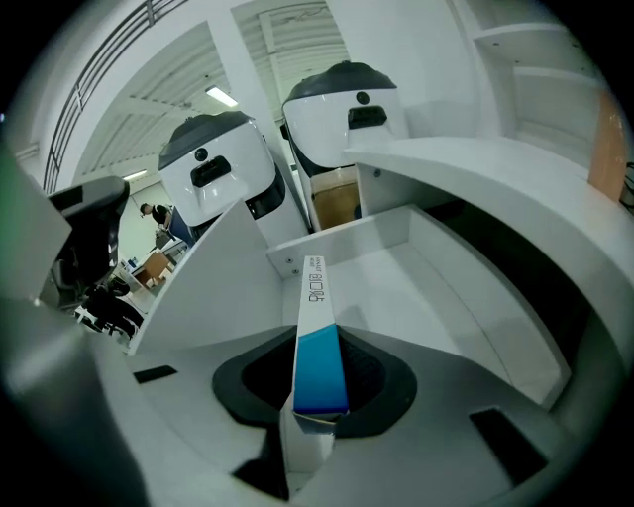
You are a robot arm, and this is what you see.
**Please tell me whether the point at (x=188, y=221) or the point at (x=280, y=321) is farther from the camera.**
the point at (x=188, y=221)

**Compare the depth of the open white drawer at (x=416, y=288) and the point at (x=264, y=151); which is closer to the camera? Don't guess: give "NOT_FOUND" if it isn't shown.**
the open white drawer at (x=416, y=288)

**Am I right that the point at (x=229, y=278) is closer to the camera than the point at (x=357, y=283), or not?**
yes

